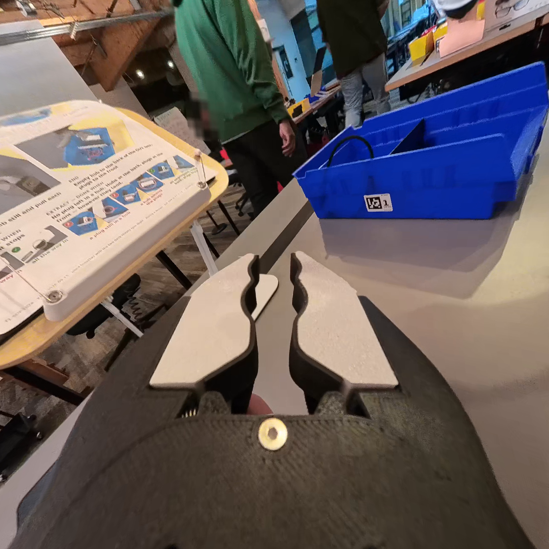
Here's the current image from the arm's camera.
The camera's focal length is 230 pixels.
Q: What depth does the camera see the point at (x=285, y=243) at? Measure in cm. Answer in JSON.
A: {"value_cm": 45.7}
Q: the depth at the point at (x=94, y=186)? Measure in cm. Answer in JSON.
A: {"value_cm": 26.8}
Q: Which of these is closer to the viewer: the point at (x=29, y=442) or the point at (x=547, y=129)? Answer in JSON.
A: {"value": "point at (x=547, y=129)"}
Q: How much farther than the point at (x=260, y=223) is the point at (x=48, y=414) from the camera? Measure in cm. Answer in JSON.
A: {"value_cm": 115.8}
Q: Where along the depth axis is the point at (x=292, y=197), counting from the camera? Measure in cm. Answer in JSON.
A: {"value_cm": 62.9}
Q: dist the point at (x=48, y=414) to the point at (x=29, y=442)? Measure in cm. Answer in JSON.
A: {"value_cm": 21.1}
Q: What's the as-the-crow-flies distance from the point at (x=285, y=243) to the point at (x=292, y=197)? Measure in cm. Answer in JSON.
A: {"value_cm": 22.9}
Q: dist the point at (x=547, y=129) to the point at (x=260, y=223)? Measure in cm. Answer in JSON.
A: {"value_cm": 52.2}
